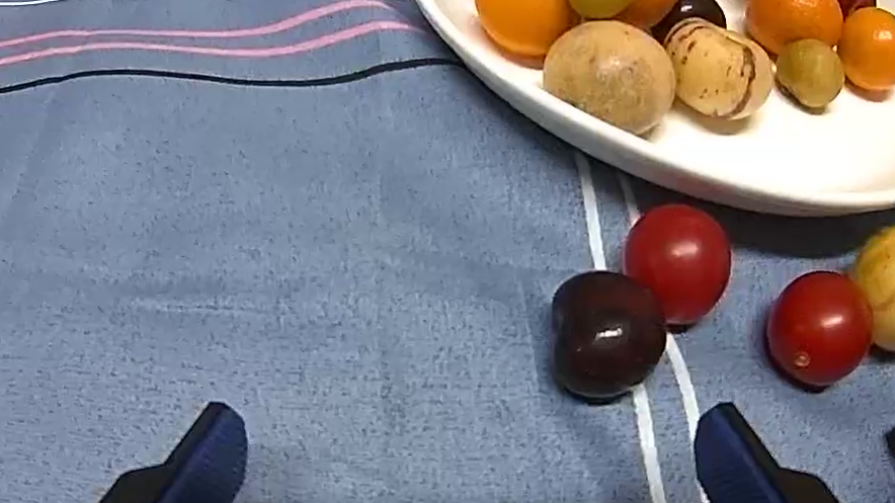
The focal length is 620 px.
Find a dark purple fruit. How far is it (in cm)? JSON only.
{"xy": [605, 319], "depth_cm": 14.2}
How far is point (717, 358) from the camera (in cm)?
16.1
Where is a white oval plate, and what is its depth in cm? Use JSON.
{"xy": [864, 154], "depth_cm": 21.4}
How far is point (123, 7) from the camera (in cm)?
24.5
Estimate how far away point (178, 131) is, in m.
0.198
